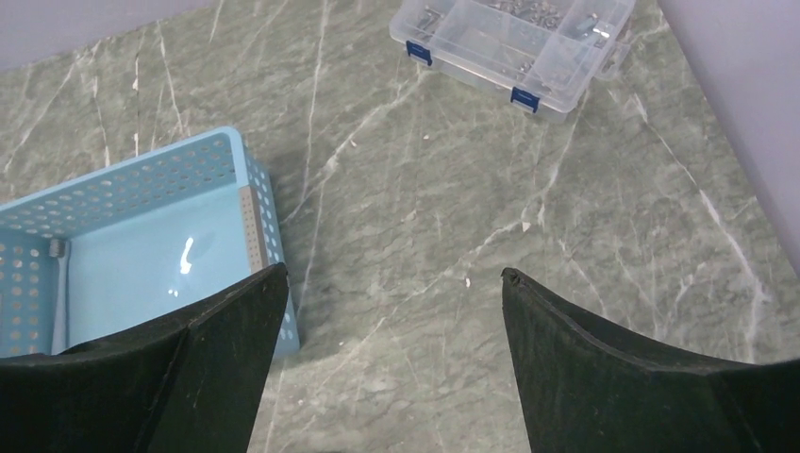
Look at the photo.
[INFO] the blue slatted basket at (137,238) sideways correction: left: 0.290 m
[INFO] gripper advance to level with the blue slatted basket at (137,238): 0.191 m
